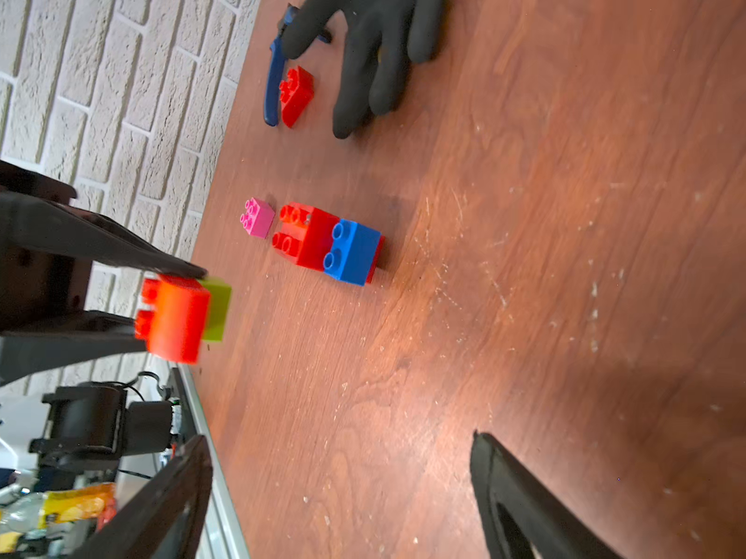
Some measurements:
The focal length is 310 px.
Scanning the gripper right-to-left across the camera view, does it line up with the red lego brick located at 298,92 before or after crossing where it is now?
after
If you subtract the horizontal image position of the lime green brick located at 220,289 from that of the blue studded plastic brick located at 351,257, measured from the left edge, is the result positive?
yes
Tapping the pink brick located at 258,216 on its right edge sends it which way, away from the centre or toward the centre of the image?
away from the centre
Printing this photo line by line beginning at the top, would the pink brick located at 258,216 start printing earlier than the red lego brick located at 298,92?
no
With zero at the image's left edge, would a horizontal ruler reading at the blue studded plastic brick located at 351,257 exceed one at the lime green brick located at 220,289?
yes
